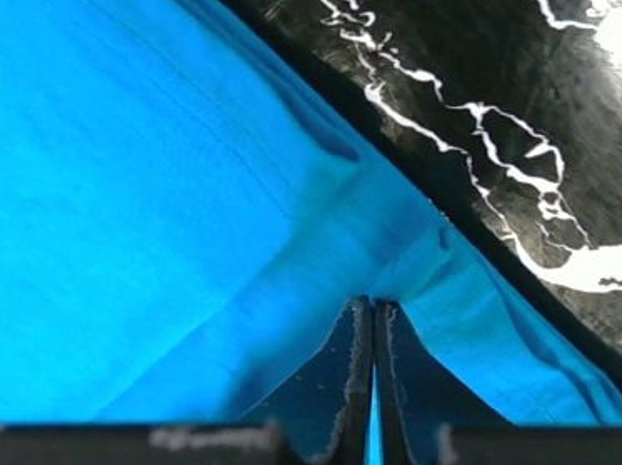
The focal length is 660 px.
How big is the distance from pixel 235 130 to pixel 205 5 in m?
0.027

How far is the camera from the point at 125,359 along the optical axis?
0.198 metres

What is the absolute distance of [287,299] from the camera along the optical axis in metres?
0.171

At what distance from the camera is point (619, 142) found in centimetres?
12.8

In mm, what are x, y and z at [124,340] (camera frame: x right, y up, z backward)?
(-53, -31, -194)

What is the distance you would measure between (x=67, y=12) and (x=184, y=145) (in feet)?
0.118

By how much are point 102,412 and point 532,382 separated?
5.23 inches

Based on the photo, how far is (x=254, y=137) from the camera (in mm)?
145

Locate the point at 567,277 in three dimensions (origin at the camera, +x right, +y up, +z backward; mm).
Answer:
(60, -11, -148)

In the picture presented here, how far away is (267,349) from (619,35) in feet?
0.387

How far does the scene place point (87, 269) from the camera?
0.600ft

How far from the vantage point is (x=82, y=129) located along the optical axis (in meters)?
0.157

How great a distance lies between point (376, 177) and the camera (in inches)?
5.72

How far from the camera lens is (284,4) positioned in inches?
5.15

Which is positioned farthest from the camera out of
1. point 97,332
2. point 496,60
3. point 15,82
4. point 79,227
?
point 97,332

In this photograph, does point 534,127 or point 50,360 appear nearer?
point 534,127

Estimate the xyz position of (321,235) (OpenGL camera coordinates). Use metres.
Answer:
(0.003, -0.001, -0.158)

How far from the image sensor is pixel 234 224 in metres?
0.161

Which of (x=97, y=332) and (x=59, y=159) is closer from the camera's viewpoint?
(x=59, y=159)

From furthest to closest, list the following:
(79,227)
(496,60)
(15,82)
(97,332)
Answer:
1. (97,332)
2. (79,227)
3. (15,82)
4. (496,60)

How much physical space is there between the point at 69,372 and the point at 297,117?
0.394ft

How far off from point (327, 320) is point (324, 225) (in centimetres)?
2.9
